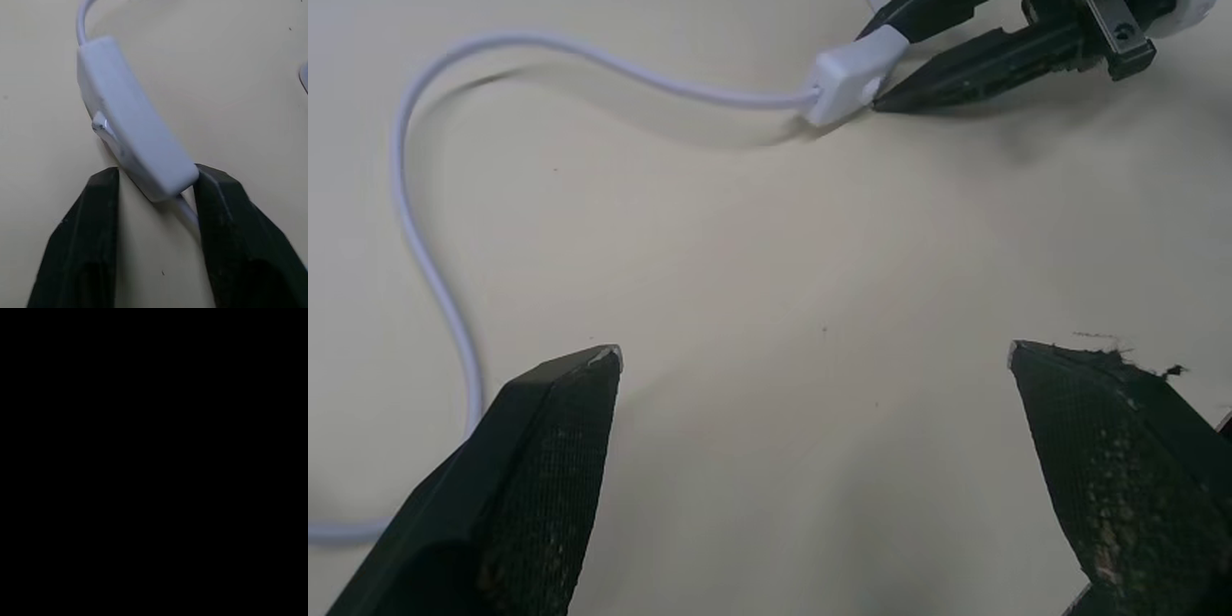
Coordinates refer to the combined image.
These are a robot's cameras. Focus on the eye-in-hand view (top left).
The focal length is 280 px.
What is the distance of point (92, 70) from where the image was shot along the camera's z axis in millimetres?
92

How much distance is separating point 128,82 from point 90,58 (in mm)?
15

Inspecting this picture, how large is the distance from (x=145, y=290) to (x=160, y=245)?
1.5cm

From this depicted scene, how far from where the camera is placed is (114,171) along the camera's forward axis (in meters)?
0.10

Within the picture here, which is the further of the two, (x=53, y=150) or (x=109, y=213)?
(x=53, y=150)

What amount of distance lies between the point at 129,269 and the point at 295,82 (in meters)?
0.13

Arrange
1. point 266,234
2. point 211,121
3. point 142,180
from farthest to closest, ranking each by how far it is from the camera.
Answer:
1. point 211,121
2. point 142,180
3. point 266,234

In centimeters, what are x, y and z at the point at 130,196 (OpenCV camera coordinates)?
(-0.9, 1.5, 10.2)

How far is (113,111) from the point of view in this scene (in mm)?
87

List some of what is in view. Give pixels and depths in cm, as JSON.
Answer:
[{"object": "switch", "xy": [131, 118], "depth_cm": 8.8}]

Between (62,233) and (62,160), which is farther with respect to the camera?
(62,160)

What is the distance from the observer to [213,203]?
0.07m

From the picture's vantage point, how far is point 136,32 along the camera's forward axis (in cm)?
13.2

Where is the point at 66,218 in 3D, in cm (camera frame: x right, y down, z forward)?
(-2.2, 1.6, 6.9)

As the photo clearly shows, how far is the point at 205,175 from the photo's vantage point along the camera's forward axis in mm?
85

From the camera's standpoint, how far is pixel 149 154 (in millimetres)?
84

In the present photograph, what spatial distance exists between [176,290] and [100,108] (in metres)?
0.07

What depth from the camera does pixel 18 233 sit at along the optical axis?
90mm
